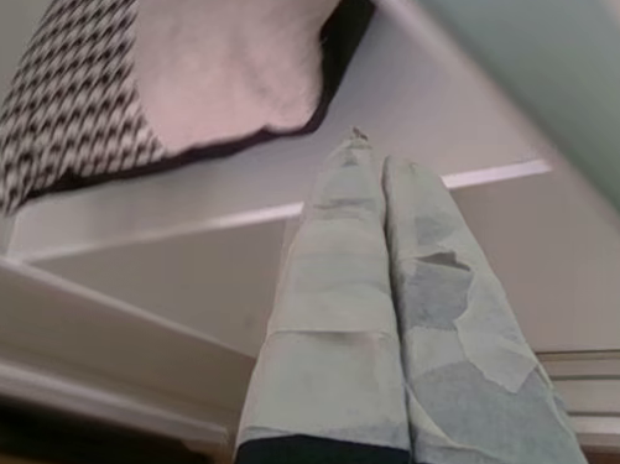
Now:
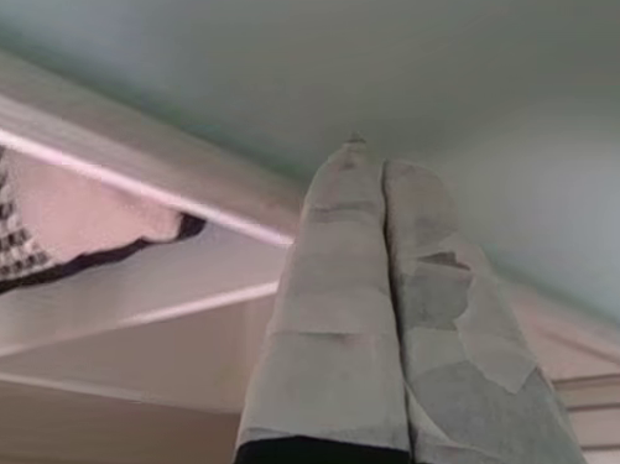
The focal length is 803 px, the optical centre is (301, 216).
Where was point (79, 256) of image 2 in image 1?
[191, 148]
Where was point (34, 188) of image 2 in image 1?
[160, 77]
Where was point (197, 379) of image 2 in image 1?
[229, 317]
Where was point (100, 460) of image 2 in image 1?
[134, 377]
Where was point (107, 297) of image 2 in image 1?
[192, 200]
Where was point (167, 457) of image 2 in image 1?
[193, 386]
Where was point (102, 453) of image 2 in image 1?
[136, 371]
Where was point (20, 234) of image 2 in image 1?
[137, 119]
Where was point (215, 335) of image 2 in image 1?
[250, 280]
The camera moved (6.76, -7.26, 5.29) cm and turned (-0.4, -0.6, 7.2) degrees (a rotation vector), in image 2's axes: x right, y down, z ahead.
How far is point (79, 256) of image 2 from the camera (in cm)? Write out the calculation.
Match in image 1: (191, 148)
Lens distortion: small
With the camera's turn undone = (191, 148) rotated by (0.4, 0.6, -7.2) degrees = (191, 156)
Shift in x = 191 - 79 = 112 px
Pixels from centre = 191 - 301 = -110 px
Depth = (focal length · move right - pixels from centre · move ahead) / shift = (803 · 6.76 - (-110) · 5.29) / 112 = (5428.28 - (-581.9)) / 112 = 6010.18 / 112 = 53.7 cm
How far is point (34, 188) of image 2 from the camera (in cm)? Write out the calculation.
Match in image 1: (160, 77)
Lens distortion: small
With the camera's turn undone = (160, 77) rotated by (0.4, 0.6, -7.2) degrees = (152, 90)
Shift in x = 152 - 34 = 118 px
Pixels from centre = 152 - 301 = -149 px
Depth = (focal length · move right - pixels from centre · move ahead) / shift = (803 · 6.76 - (-149) · 5.29) / 118 = (5428.28 - (-788.21)) / 118 = 6216.49 / 118 = 52.7 cm
